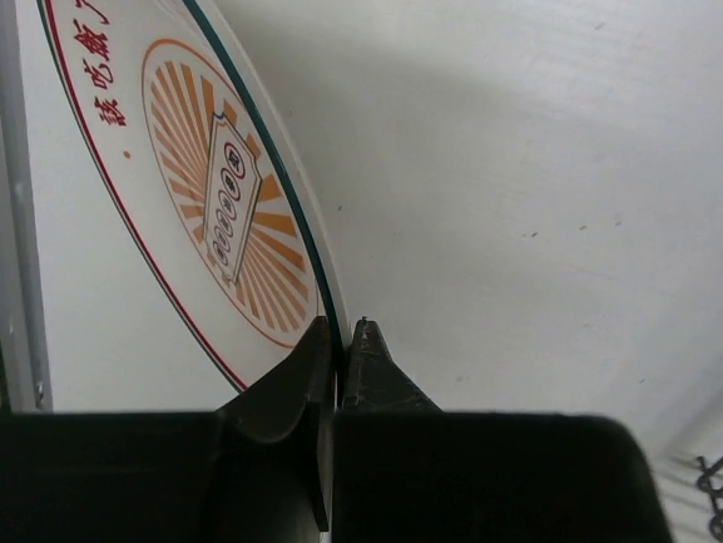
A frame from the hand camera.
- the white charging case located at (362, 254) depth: Not in view.
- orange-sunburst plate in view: Yes.
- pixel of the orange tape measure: Not visible.
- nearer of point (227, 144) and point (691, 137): Point (227, 144).
